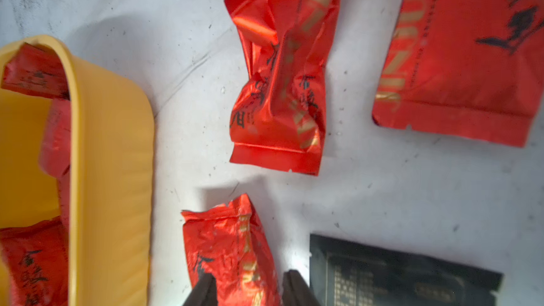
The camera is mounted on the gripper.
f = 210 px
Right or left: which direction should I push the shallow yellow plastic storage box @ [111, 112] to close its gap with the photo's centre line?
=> right
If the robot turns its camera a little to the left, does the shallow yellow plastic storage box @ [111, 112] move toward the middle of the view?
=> yes
